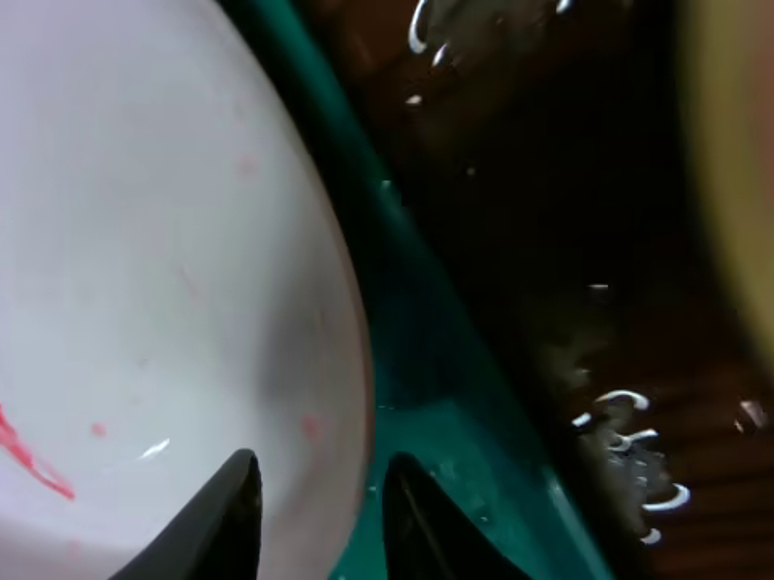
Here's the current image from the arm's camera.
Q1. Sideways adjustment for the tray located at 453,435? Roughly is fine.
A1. right: 3 centimeters

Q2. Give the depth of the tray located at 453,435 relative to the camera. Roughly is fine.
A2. 11 centimeters

